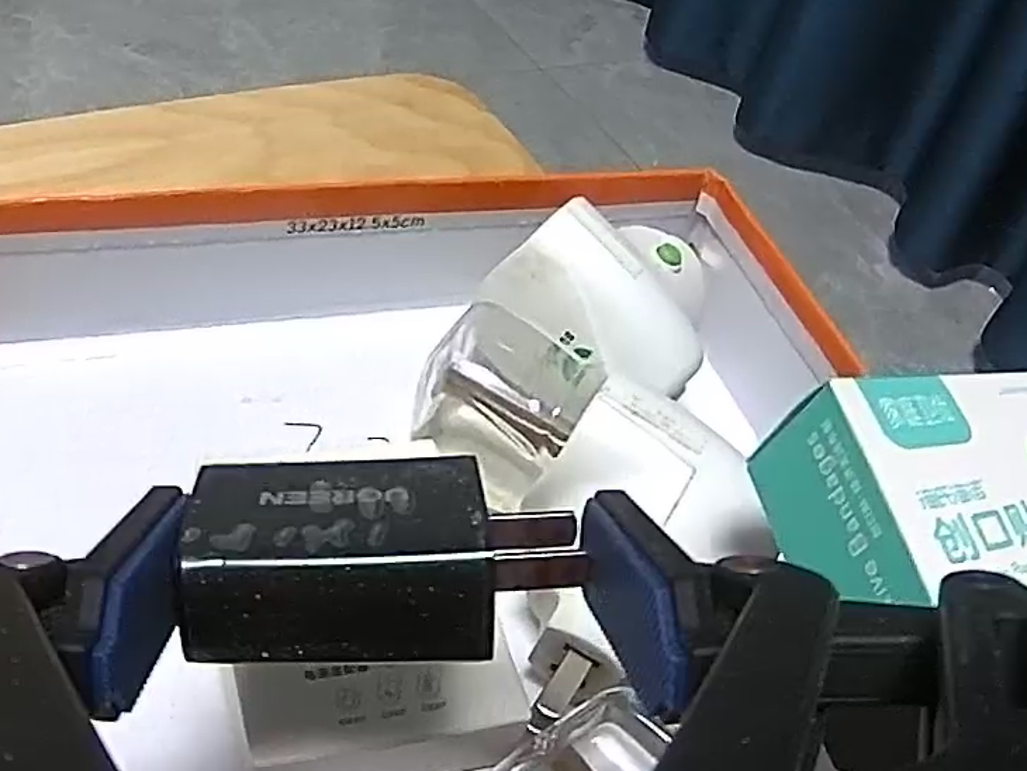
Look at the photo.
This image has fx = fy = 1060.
Imagine the robot picked up the black UGREEN charger at (334, 556) and placed it at the orange-rimmed cardboard box at (775, 270). Would it have moved the object closer to the camera or farther from the camera?
1: closer
2: farther
2
Which is it in the photo: is the orange-rimmed cardboard box at (775, 270) to the left or to the right of the black UGREEN charger at (334, 556)?
1: left
2: right
2
The black UGREEN charger at (334, 556) doesn't move. Which direction in the frame, up or down, does the orange-rimmed cardboard box at (775, 270) have to travel to reach it?
1: down
2: up
1
